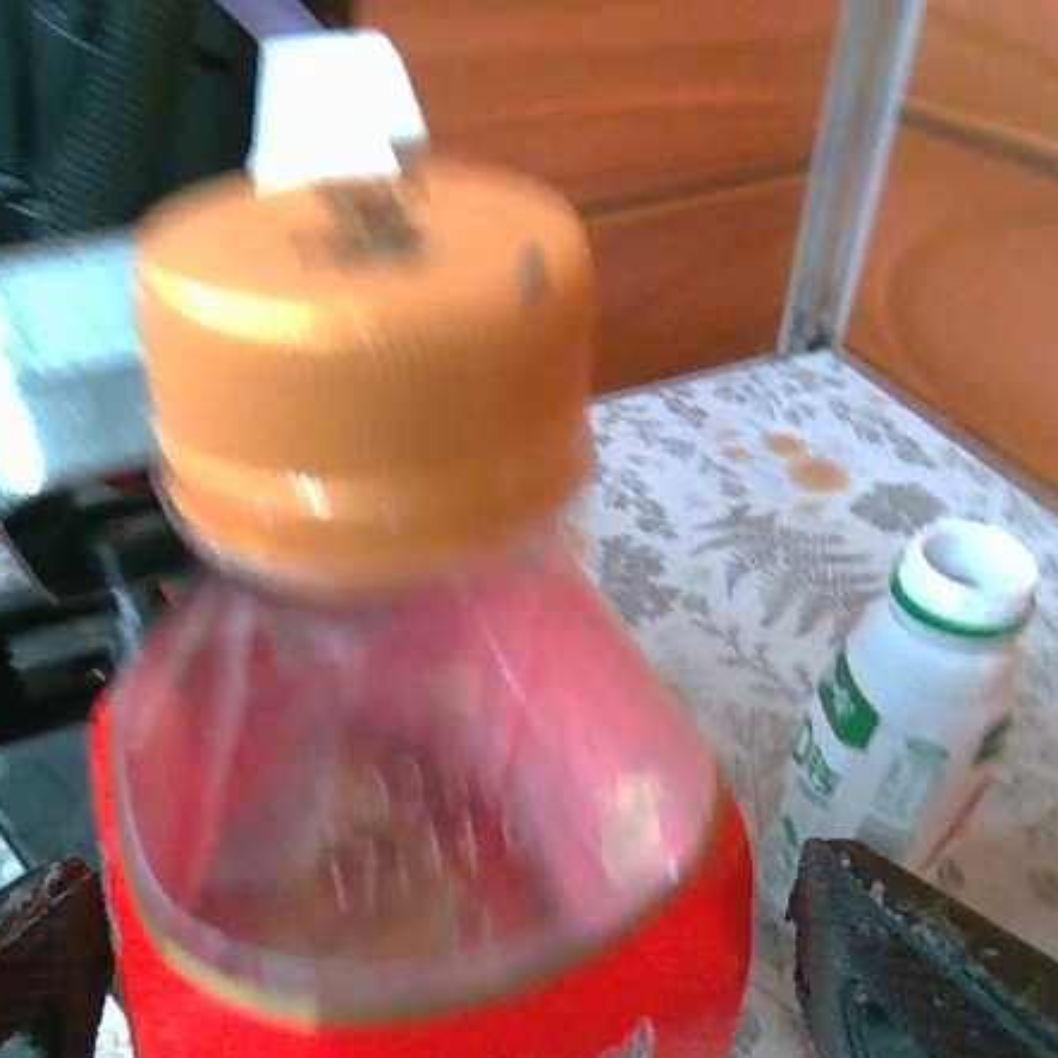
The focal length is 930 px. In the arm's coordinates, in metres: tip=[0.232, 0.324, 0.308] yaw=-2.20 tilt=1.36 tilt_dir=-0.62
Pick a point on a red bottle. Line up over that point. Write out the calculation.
Red bottle: pixel (426, 846)
Going straight down, the gripper lands at: (452, 893)
Gap right in the picture ≈ -0.001 m
Gap up in the picture ≈ -0.012 m (measured parallel to the ground, though from here the point appears above the landing spot)
Picture right, in the arm's axes = (cos(yaw), sin(yaw)) = (cos(-2.20), sin(-2.20)) = (-0.589, -0.808)
Picture up, in the arm's axes = (-sin(yaw), cos(yaw)) = (0.808, -0.589)
Move = gap right · picture right + gap up · picture up = -0.001 · (-0.589, -0.808) + (-0.012) · (0.808, -0.589) = (-0.009, 0.008) m
New position = tip + move = (0.232, 0.324) + (-0.009, 0.008) = (0.223, 0.332) m
Length of the move = √((-0.009)² + 0.008²) = 0.012 m
Already lined up (within 0.02 m)? 0.012 < 0.02, so yes
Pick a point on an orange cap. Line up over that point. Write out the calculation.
Orange cap: pixel (368, 352)
Going straight down, the gripper lands at: (452, 893)
Gap right in the picture ≈ -0.002 m
Gap up in the picture ≈ -0.008 m (measured parallel to the ground, though from here the point appears above the landing spot)
Picture right, in the arm's axes = (cos(yaw), sin(yaw)) = (cos(-2.20), sin(-2.20)) = (-0.589, -0.808)
Picture up, in the arm's axes = (-sin(yaw), cos(yaw)) = (0.808, -0.589)
Move = gap right · picture right + gap up · picture up = -0.002 · (-0.589, -0.808) + (-0.008) · (0.808, -0.589) = (-0.005, 0.006) m
New position = tip + move = (0.232, 0.324) + (-0.005, 0.006) = (0.227, 0.330) m
Length of the move = √((-0.005)² + 0.006²) = 0.008 m
Already lined up (within 0.02 m)? 0.008 < 0.02, so yes
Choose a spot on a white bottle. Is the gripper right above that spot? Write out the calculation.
White bottle: pixel (903, 727)
Going straight down, the gripper lands at: (452, 893)
Gap right in the picture ≈ 0.143 m
Gap up in the picture ≈ 0.149 m
Picture right, in the arm's axes = (cos(yaw), sin(yaw)) = (cos(-2.20), sin(-2.20)) = (-0.589, -0.808)
Picture up, in the arm's axes = (-sin(yaw), cos(yaw)) = (0.808, -0.589)
Move = gap right · picture right + gap up · picture up = 0.143 · (-0.589, -0.808) + 0.149 · (0.808, -0.589) = (0.036, -0.203) m
New position = tip + move = (0.232, 0.324) + (0.036, -0.203) = (0.268, 0.121) m
Length of the move = √(0.036² + (-0.203)²) = 0.206 m
Lined up (within 0.02 m)? 0.206 ≥ 0.02, so no
